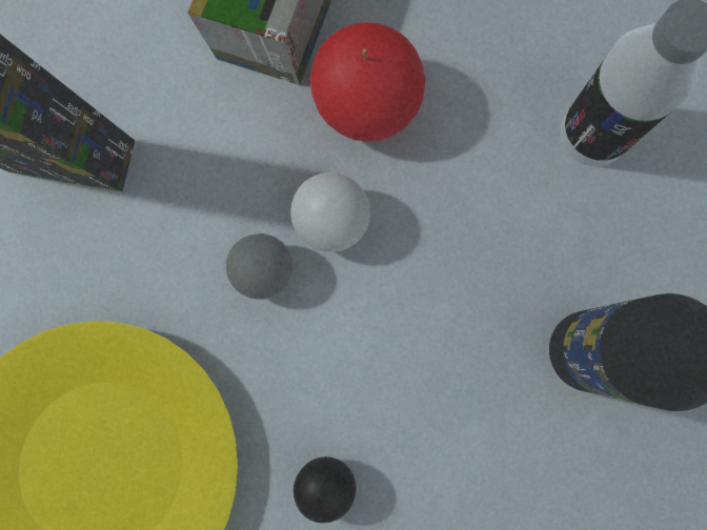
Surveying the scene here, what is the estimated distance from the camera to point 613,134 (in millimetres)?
390

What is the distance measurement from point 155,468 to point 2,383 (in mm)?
124

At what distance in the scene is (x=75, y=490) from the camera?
1.465ft

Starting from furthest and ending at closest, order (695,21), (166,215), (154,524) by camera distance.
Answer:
1. (166,215)
2. (154,524)
3. (695,21)

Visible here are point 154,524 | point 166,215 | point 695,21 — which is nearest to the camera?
point 695,21

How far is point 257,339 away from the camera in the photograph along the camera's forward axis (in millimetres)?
456

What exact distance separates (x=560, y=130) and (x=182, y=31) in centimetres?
31.1

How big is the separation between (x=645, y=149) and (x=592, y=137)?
2.91 inches

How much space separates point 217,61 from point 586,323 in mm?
344

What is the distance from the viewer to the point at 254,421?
1.468 ft

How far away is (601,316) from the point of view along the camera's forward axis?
0.346 m

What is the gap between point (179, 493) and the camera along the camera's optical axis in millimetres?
440

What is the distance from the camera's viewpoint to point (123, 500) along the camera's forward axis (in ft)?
1.454

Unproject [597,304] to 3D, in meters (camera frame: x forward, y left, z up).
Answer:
(0.440, -0.182, -0.029)

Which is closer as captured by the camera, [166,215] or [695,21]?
[695,21]

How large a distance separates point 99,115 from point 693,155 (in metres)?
0.437

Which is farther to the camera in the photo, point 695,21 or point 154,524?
point 154,524

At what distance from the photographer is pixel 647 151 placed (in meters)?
0.453

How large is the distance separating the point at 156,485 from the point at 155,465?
0.014 m

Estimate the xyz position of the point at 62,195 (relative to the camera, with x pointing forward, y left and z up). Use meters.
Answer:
(0.483, 0.224, 0.054)

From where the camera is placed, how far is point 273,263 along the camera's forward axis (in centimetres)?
41.9

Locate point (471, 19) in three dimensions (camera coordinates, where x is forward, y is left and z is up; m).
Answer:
(0.478, -0.095, 0.197)
